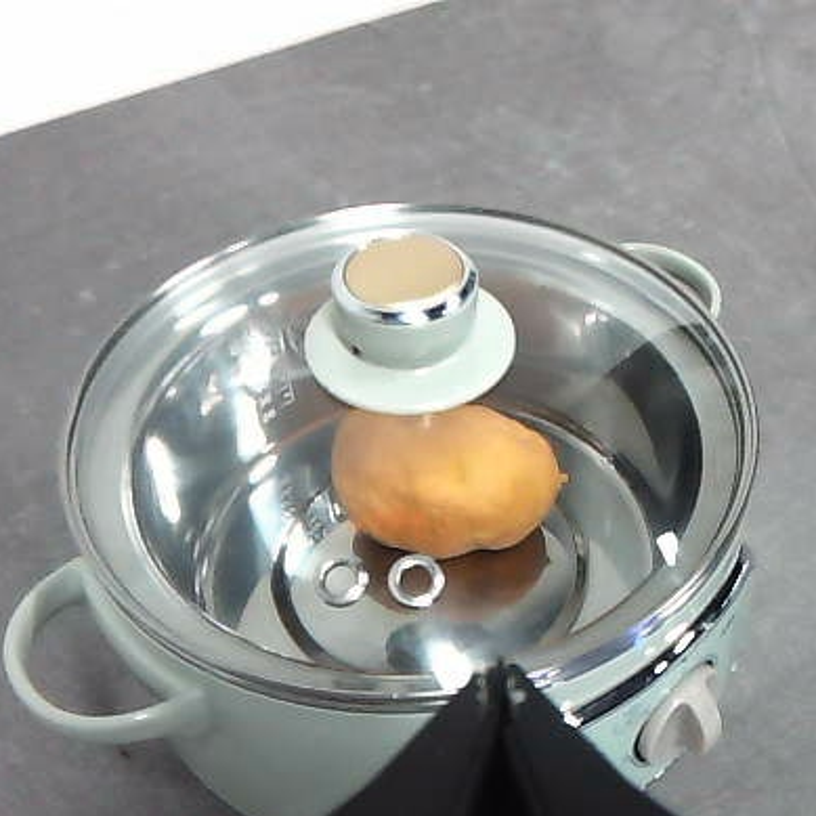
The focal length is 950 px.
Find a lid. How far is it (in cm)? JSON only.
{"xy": [405, 313], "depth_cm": 29.2}
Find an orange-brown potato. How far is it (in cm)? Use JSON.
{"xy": [447, 483], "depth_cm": 37.0}
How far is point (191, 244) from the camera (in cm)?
63.5
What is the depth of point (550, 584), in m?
0.42
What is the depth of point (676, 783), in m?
0.40
